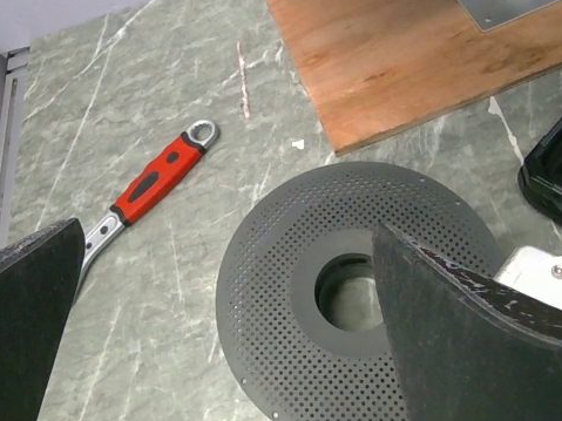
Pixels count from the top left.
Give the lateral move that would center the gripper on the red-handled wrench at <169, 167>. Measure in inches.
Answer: left: 3
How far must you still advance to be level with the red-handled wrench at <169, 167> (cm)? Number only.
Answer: 24
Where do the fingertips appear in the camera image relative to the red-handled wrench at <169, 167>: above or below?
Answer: below
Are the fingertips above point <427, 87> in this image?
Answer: no
